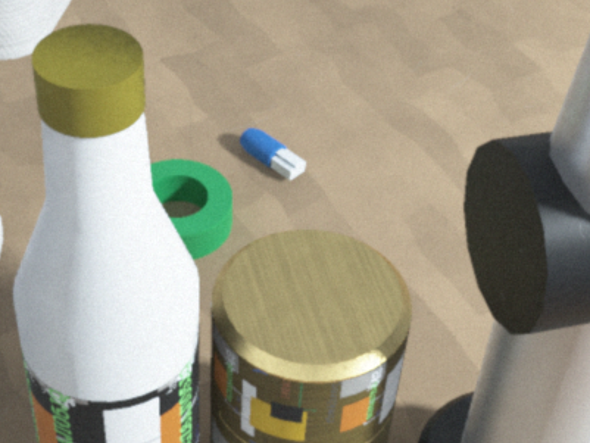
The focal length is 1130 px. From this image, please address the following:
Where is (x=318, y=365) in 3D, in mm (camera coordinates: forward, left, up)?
(390, -8, -50)

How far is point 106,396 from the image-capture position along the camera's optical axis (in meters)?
0.367

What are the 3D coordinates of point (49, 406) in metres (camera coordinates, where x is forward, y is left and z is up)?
(0.381, 0.082, -0.062)

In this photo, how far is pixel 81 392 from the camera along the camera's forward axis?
36.6 cm

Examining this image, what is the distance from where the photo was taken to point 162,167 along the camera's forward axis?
23.32 inches

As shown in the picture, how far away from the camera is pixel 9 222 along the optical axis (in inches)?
22.98

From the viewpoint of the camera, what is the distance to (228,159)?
628 mm

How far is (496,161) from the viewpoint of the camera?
0.346 meters

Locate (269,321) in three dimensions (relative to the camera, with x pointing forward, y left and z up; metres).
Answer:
(0.403, 0.009, -0.036)

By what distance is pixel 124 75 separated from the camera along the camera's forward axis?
0.303 metres

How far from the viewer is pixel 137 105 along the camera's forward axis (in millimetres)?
313

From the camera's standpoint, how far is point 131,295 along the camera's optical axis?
1.136 feet
